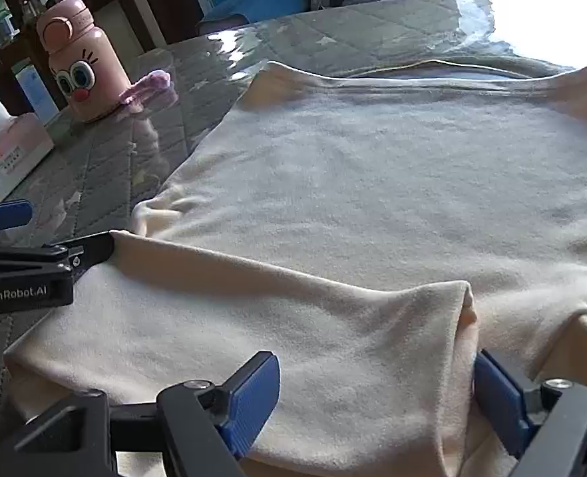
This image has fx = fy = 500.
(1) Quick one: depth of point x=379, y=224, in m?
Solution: 0.240 m.
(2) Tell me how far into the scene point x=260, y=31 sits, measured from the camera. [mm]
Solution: 590 mm.
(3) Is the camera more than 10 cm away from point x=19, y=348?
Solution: Yes.
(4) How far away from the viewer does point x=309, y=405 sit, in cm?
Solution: 16.7 cm.
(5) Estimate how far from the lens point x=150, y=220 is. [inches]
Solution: 12.1 in.
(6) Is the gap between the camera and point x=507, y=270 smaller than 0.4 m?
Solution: Yes.
